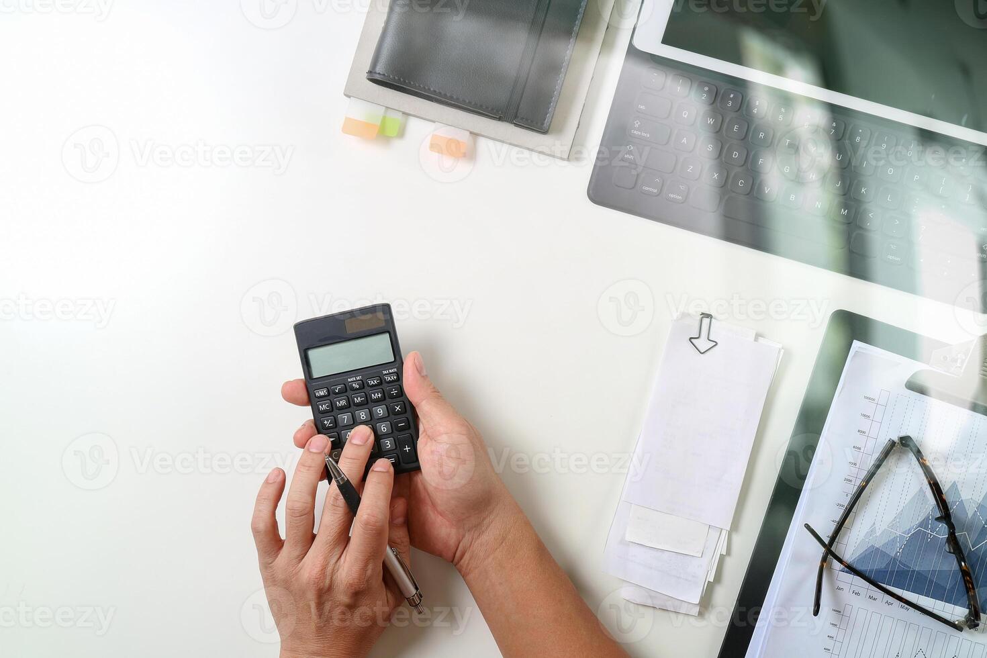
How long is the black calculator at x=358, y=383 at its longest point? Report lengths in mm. approx. 119 mm
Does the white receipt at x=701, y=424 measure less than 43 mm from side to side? no
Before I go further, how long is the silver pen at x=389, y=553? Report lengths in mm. approx. 125 mm
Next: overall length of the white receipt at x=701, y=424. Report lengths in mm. approx. 137 mm
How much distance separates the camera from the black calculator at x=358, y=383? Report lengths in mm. approx. 587 mm
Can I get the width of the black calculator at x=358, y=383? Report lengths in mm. approx. 69 mm
